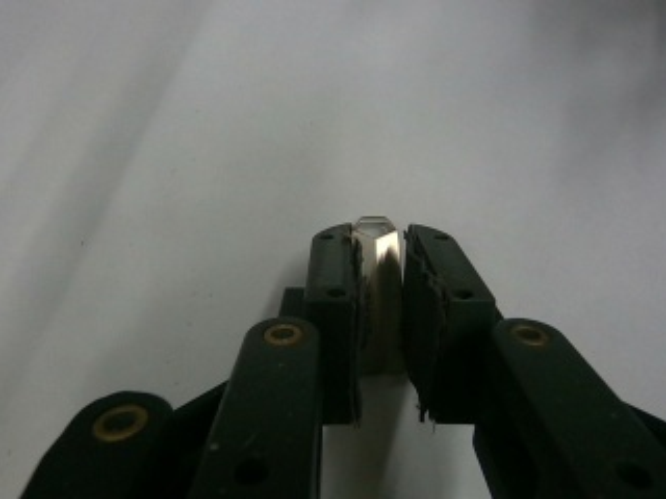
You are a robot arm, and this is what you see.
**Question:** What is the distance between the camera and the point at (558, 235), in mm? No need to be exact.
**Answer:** 118 mm

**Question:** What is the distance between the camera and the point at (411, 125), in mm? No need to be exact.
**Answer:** 128 mm

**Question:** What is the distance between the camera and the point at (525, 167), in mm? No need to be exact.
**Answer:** 125 mm

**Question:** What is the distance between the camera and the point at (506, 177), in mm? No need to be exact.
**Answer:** 124 mm

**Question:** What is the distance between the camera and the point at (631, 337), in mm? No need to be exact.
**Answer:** 110 mm

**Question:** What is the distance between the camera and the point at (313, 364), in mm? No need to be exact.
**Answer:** 64 mm

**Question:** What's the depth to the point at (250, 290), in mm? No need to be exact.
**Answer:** 111 mm

